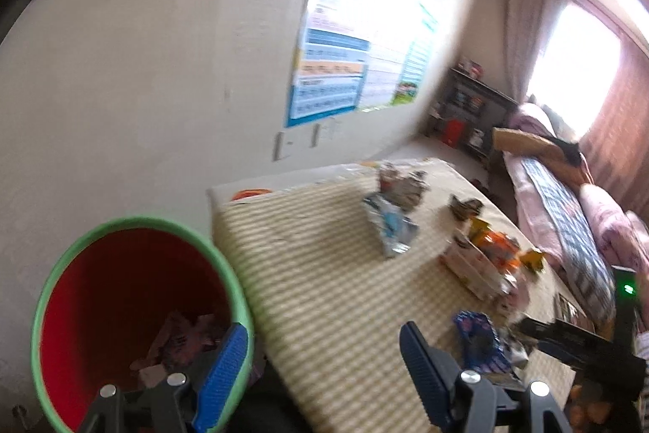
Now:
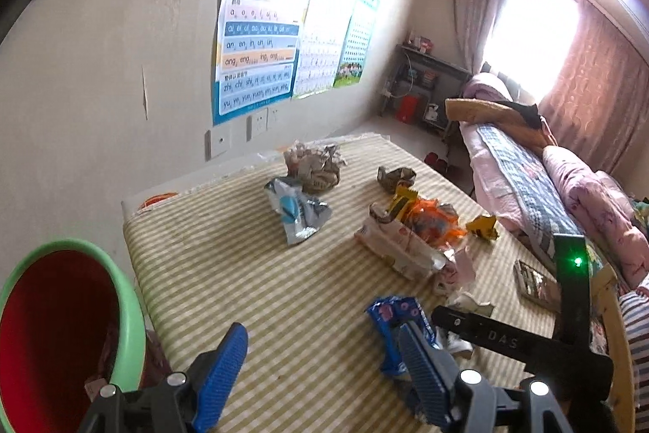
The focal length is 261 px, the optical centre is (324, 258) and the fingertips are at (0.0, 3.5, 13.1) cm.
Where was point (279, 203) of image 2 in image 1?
[382, 219]
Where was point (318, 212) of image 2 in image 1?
[411, 230]
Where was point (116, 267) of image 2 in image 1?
[219, 254]
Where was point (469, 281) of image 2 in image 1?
[523, 306]
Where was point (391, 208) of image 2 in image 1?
[467, 235]
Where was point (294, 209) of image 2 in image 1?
[396, 226]
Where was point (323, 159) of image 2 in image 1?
[414, 183]
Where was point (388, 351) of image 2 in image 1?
[467, 358]
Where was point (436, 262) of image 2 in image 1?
[503, 286]
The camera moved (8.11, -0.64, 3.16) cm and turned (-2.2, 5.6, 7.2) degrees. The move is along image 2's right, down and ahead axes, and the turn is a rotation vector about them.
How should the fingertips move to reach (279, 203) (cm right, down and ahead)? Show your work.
Same point in image 1: (382, 219)
Lens distortion: small
Corrected for the turn = (382, 219) rotated by (2.2, -5.6, -7.2) degrees = (350, 204)
Disparity in x = 350 - 279 = 71 px
Pixels from centre = 350 - 324 = 26 px
Depth = (focal length * move right - pixels from centre * move ahead) / disparity = (261 * 8.11 - 26 * 3.16) / 71 = (2116.71 - 82.16) / 71 = 2034.55 / 71 = 28.7 cm
Right of the camera ~ -5.0 cm
Down from the camera ~ -6.2 cm
From the fingertips = (right, down, depth) - fingertips = (-5.0, -6.2, 28.7) - (0.0, 3.5, 13.1) = (-5.0, -9.7, 15.6) cm
Between the fingers? no
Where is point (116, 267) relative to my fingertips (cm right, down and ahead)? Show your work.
Same point in image 1: (219, 254)
Lens distortion: too large to triangulate
Estimated depth ~ 19.3 cm
Right of the camera ~ -20.2 cm
Down from the camera ~ 0.9 cm
From the fingertips = (right, down, depth) - fingertips = (-20.2, 0.9, 19.3) - (0.0, 3.5, 13.1) = (-20.2, -2.6, 6.2) cm
Between the fingers? no
